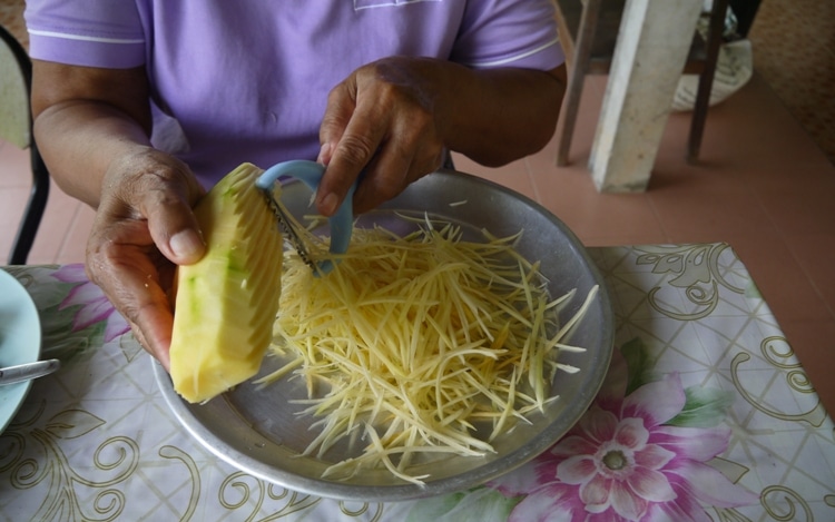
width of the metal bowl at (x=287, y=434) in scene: 35 cm.
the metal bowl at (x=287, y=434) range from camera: 72 cm.
